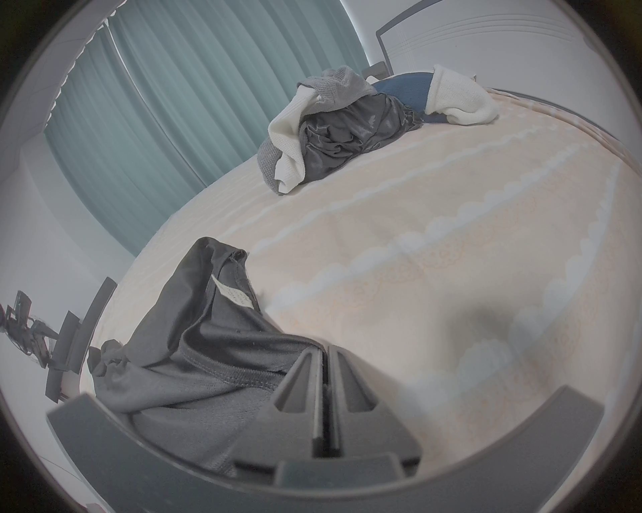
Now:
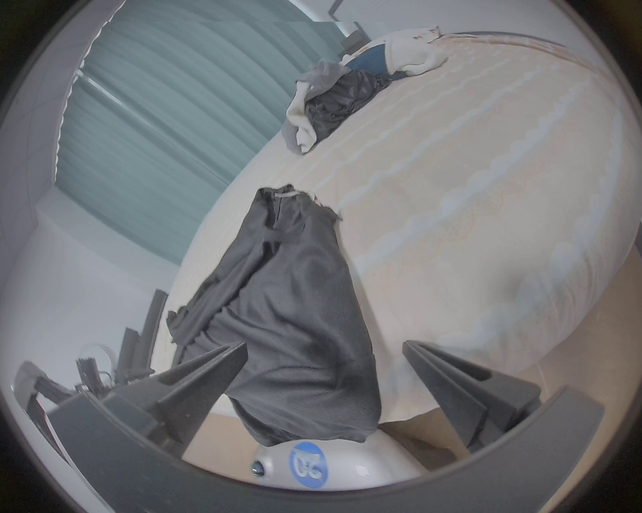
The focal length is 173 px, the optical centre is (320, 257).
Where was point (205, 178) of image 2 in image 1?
[184, 174]
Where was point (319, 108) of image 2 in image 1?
[320, 131]
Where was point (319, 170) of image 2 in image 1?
[290, 251]
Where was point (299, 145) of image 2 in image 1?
[276, 181]
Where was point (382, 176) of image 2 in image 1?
[431, 390]
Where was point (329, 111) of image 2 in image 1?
[335, 140]
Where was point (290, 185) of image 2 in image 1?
[240, 255]
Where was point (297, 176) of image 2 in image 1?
[256, 238]
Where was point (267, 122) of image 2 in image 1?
[264, 133]
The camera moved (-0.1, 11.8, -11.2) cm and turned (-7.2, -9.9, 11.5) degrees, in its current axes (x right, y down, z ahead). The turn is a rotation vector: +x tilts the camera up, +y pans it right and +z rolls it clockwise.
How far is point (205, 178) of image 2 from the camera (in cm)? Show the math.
In image 1: (184, 174)
Lens distortion: too large to triangulate
Depth by eye ≈ 146.4 cm
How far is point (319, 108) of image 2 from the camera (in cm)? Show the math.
In image 1: (320, 131)
Lens distortion: too large to triangulate
Depth by eye ≈ 28.4 cm
